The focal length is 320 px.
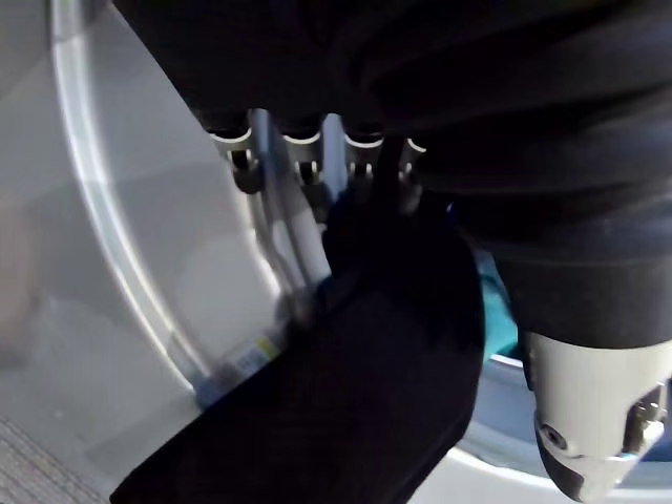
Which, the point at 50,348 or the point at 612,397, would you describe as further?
the point at 50,348

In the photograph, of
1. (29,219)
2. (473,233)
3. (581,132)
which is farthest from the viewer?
(29,219)

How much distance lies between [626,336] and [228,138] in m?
0.123

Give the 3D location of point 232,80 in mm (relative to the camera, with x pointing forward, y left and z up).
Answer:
(74, 26, 43)

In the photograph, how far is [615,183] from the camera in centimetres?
5.0

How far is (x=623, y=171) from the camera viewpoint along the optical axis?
0.049m

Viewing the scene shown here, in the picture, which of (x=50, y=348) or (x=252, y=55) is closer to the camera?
(x=252, y=55)

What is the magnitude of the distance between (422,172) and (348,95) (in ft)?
0.080

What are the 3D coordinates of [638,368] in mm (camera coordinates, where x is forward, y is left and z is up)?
(78, -74, -26)

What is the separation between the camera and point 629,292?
65 millimetres

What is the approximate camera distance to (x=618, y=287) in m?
0.065

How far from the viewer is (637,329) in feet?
0.233

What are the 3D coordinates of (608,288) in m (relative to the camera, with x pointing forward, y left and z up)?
(0.066, -0.056, -0.005)

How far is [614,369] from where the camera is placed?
0.080 meters

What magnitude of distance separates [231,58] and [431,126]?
45 mm

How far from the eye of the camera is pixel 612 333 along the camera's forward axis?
7.5 centimetres

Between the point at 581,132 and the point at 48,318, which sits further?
the point at 48,318

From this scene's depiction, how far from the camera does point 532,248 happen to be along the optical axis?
0.201 ft

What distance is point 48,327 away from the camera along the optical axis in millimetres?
146

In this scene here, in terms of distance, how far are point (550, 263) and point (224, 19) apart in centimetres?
7.9

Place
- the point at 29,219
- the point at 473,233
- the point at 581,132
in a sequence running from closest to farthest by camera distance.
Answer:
the point at 581,132 → the point at 473,233 → the point at 29,219
